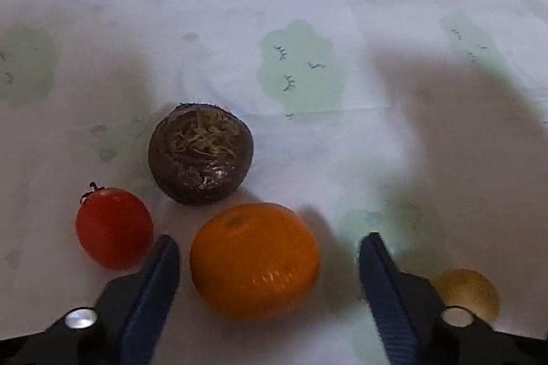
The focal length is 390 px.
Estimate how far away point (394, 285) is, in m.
0.086
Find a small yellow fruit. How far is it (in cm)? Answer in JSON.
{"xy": [467, 292], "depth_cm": 11.0}
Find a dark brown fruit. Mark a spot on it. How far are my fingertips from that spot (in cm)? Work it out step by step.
Where the fingertips would meet: at (268, 244), depth ≈ 13.1 cm
Dark brown fruit: at (200, 162), depth ≈ 13.5 cm
Forward = object depth − fingertip depth = 13.5 − 13.1 = 0.4 cm
Right of the fingertips ≈ -2.3 cm
Down from the fingertips ≈ -2.8 cm
Distance = √(forward² + right² + down²) = √(0.4² + (-2.3)² + (-2.8)²) = 3.6 cm
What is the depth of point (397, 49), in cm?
21.1
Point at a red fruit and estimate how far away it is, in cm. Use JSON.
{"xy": [115, 237], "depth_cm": 11.5}
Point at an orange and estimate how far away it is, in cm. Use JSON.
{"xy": [254, 261], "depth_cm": 10.3}
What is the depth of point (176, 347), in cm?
11.3
